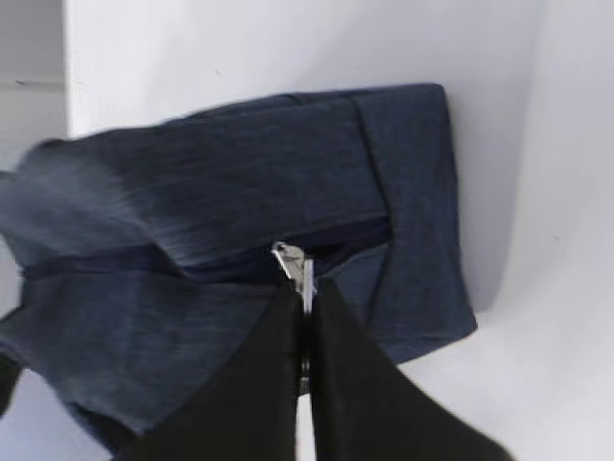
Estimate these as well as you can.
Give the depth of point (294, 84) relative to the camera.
roughly 0.33 m
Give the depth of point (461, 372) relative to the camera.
roughly 0.27 m
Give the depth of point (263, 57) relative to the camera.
roughly 0.35 m
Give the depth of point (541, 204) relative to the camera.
roughly 0.22 m
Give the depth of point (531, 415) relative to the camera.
roughly 0.24 m
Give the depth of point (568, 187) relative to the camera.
roughly 0.21 m
